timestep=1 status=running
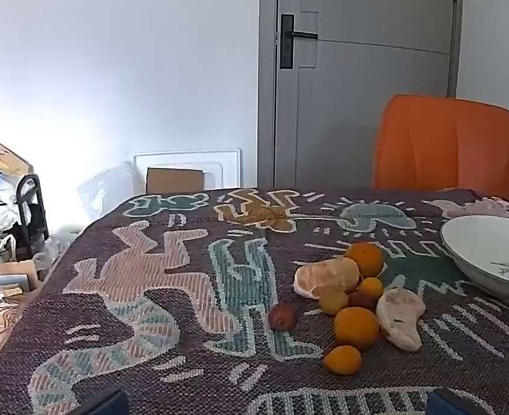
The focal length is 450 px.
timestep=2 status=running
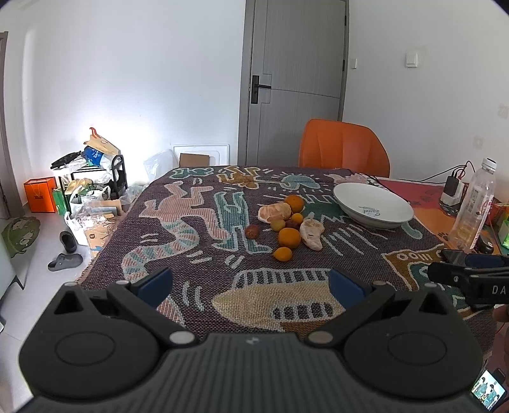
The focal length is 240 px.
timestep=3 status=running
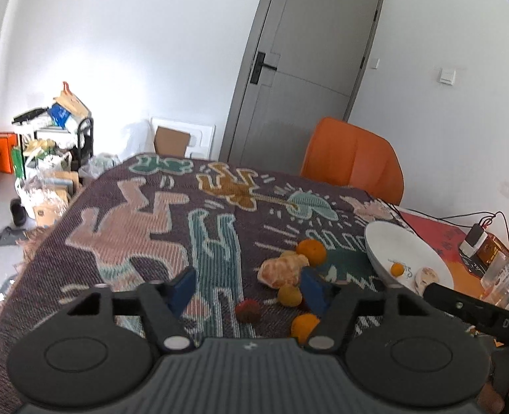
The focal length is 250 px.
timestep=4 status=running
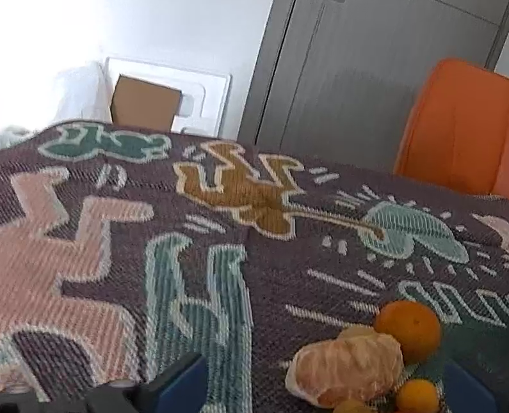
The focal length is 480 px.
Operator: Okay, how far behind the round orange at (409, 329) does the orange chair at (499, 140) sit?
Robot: 55.5 cm
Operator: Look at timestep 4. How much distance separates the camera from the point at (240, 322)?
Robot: 27.9 cm
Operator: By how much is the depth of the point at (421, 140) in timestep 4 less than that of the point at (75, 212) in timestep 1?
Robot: 125.5 cm
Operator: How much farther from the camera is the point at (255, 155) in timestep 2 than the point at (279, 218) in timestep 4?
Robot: 154.5 cm
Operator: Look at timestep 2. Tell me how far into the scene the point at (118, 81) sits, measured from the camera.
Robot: 149.8 cm
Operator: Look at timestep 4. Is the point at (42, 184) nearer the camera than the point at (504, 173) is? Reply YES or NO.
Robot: YES
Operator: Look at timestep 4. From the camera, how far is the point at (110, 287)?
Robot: 28.1 cm
